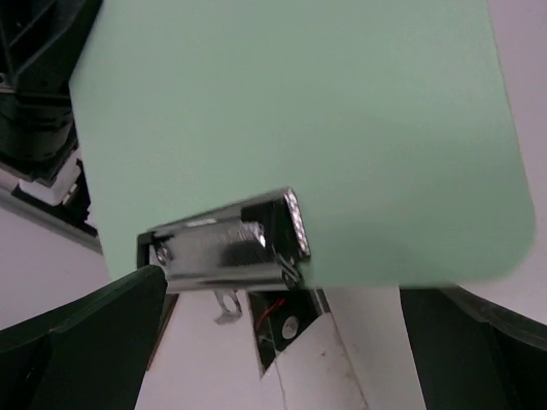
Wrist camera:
Operator: What's the depth of the surface at <284, 363> in this frame? Give it in centimetres. A rough figure will do. Number only.
Robot: 47
Operator: Figure out whether the surface at <534, 48> or the surface at <37, 322> is nearer the camera.
Robot: surface at <37, 322>
Operator: Where along the depth axis is the surface at <128, 106>, counting from the camera? Give it in centimetres. A rough figure will do. Number only.
Robot: 20
Operator: Which has more distance from the camera: the surface at <147, 350> or the surface at <179, 205>?
Robot: surface at <179, 205>
